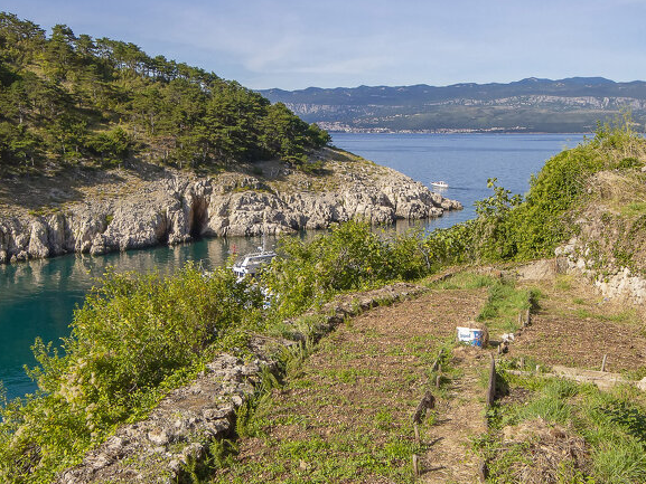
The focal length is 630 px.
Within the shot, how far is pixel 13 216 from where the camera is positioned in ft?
171

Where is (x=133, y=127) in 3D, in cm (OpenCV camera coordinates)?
(-2199, -1321, 7110)

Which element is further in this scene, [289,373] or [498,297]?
[498,297]

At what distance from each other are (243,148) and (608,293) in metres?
62.1

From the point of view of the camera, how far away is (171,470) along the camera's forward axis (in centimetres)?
688

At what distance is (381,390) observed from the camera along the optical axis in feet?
31.2

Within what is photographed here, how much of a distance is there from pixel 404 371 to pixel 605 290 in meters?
6.65

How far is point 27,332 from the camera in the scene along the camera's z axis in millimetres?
34116

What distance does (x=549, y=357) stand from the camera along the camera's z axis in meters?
11.0

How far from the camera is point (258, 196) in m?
66.9

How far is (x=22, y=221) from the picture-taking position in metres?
52.0

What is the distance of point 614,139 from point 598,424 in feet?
44.6

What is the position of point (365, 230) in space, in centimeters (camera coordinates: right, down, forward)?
(132, -37, 2044)

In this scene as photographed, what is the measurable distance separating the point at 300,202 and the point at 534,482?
64.8 m

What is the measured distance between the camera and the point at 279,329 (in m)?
12.1

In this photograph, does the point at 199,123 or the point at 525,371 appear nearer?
the point at 525,371

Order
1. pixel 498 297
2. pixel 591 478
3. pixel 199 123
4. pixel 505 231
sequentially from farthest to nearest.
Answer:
pixel 199 123 → pixel 505 231 → pixel 498 297 → pixel 591 478

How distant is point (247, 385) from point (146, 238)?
50986 mm

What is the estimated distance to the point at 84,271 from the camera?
48.5 metres

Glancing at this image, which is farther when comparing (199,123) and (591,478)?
(199,123)

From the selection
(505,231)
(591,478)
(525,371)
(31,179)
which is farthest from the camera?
(31,179)

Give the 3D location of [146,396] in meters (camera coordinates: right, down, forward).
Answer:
(-2.86, 2.48, 9.98)

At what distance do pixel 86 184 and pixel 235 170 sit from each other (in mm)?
17691
